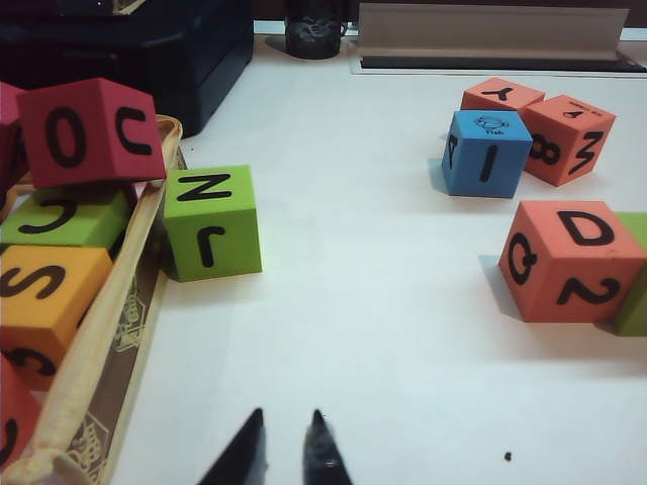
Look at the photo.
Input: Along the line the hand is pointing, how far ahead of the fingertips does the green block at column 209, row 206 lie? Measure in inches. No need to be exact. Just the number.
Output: 7
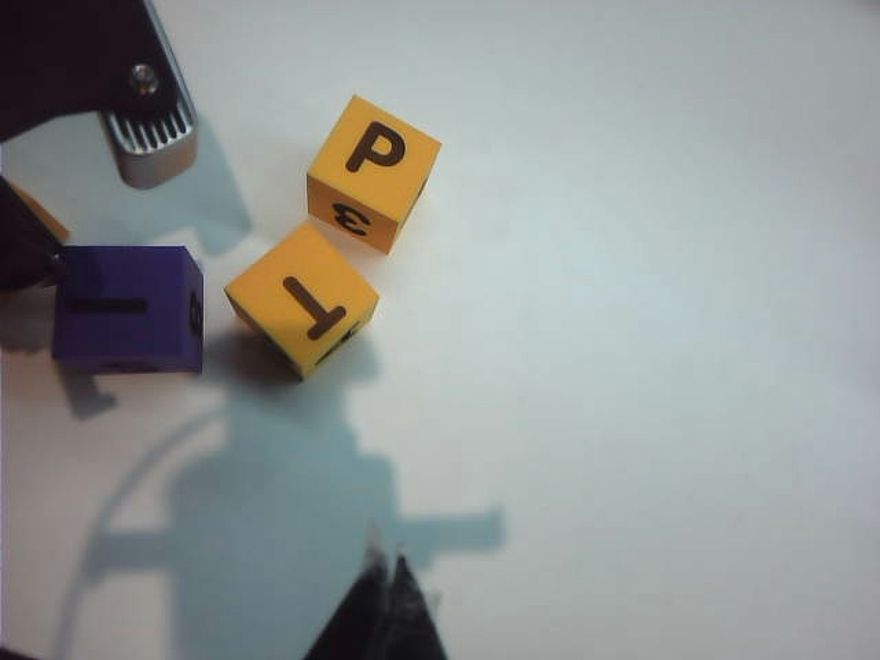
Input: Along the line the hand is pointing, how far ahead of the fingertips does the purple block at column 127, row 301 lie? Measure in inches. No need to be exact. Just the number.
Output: 7
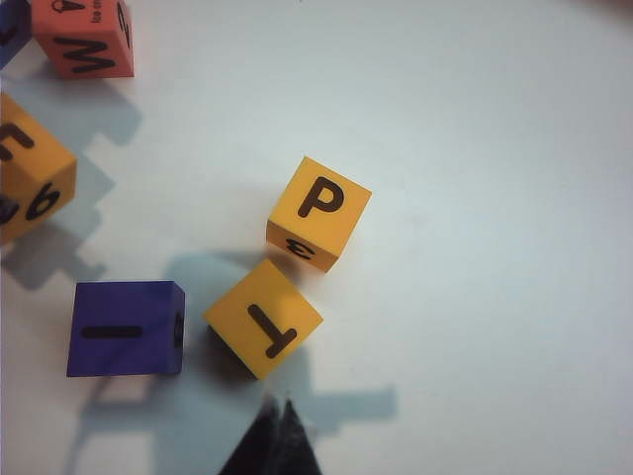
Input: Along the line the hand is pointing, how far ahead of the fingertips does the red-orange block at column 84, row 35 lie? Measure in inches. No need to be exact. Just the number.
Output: 10
